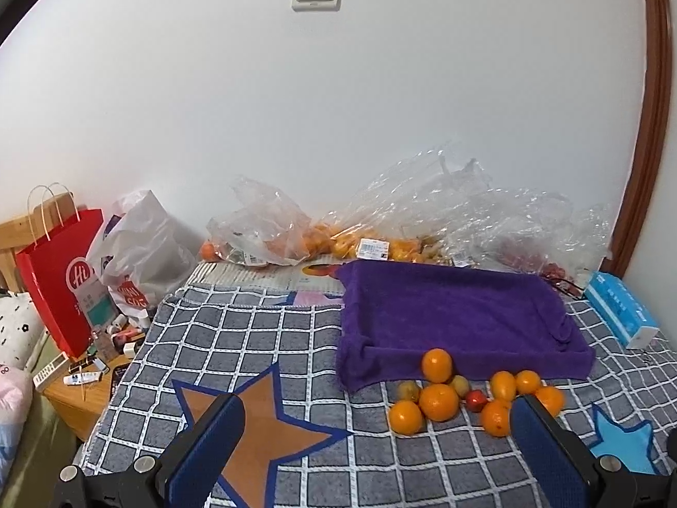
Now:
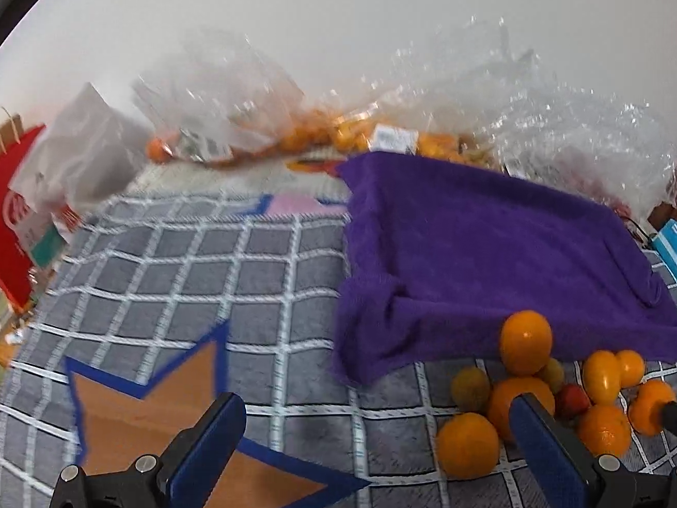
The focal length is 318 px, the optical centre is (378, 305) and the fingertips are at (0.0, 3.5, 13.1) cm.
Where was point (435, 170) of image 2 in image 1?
[399, 270]
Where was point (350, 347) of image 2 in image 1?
[344, 373]
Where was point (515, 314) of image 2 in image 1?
[429, 351]
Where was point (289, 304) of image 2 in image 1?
[312, 354]
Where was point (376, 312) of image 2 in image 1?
[355, 355]
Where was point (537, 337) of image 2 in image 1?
[441, 362]
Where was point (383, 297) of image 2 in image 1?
[358, 346]
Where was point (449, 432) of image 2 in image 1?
[393, 408]
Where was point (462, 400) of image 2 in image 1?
[403, 397]
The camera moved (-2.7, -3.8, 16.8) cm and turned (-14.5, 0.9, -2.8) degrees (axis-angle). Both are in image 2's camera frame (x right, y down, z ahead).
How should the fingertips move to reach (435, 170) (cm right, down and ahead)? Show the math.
In image 1: (399, 270)
Lens distortion: too large to triangulate
Depth ≈ 30.3 cm
Right of the camera ≈ 5.9 cm
Down from the camera ≈ -13.8 cm
Offset = (right, down, depth) − fingertips = (5.9, -13.8, 30.3) − (0.0, 3.5, 13.1) = (5.9, -17.3, 17.2) cm
Between the fingers? no
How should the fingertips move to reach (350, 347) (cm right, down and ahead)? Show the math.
In image 1: (344, 373)
Lens distortion: small
Without the rotation = (344, 373) rotated by (14.5, -0.9, 2.8) degrees = (338, 290)
Parallax in y = 290 − 347 = -57 px
Pixels from centre = 290 − 305 = -15 px
Depth = (focal length × move down − pixels from centre × move ahead) ÷ parallax = (318 × (-3.8) − (-15) × 16.8) ÷ (-57) = (-1208.4 − (-252)) ÷ (-57) = -956.4 ÷ (-57) = 16.8 cm
Right of the camera = (x − centre x) × depth ÷ focal length = (350 − 378) × 16.8 ÷ 318 = -1.5 cm
Down from the camera = (y − centre y) × depth ÷ focal length = (347 − 305) × 16.8 ÷ 318 = 2.2 cm
Offset = (right, down, depth) − fingertips = (-1.5, 2.2, 16.8) − (0.0, 3.5, 13.1) = (-1.5, -1.3, 3.7) cm
Between the fingers? no
